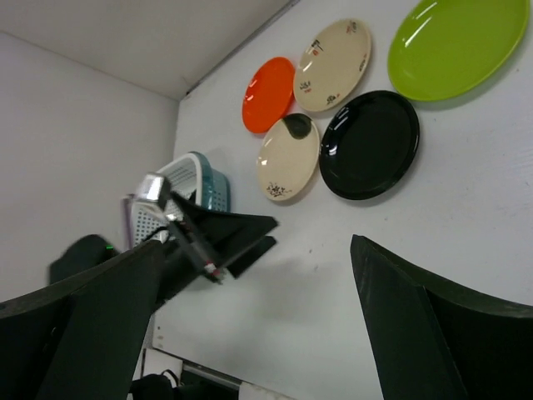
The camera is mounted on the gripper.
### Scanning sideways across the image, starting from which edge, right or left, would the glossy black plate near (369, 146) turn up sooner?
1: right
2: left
1

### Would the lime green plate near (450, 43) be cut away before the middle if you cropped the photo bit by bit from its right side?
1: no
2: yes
2

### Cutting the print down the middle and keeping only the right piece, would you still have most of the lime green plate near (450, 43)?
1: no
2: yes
2

